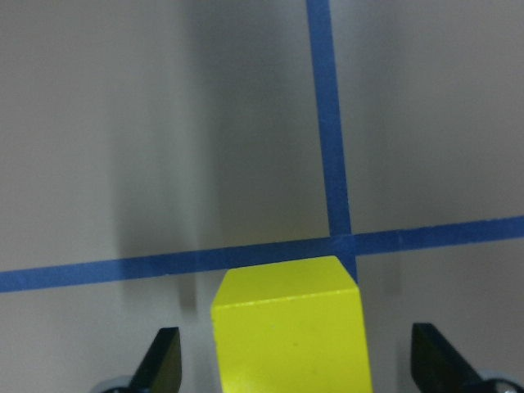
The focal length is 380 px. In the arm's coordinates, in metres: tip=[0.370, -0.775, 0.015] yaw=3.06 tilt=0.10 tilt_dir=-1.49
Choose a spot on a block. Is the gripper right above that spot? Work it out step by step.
Block: at (287, 327)
Spot straight below the gripper: (293, 334)
Offset right in the image: about -0.003 m
Offset up in the image: about 0.016 m
Image right, in the arm's axes = (cos(yaw), sin(yaw)) = (cos(3.06), sin(3.06)) = (-0.997, 0.082)
Image up, in the arm's axes = (-sin(yaw), cos(yaw)) = (-0.082, -0.997)
Move = offset right * image right + offset up * image up = -0.003 * (-0.997, 0.082) + 0.016 * (-0.082, -0.997) = (0.002, -0.016) m
Goal = tip + move = (0.370, -0.775) + (0.002, -0.016) = (0.372, -0.791) m
Distance to move = sqrt(0.002^2 + (-0.016)^2) = 0.016 m
Lined up (within 0.02 m)? 0.016 < 0.02, so yes
